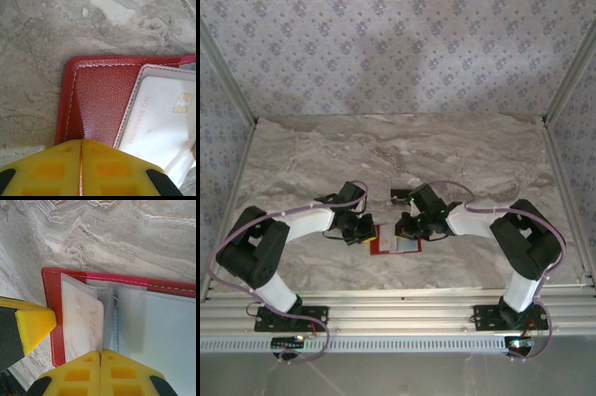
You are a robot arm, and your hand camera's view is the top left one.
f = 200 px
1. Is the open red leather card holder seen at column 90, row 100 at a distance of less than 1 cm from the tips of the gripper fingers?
No.
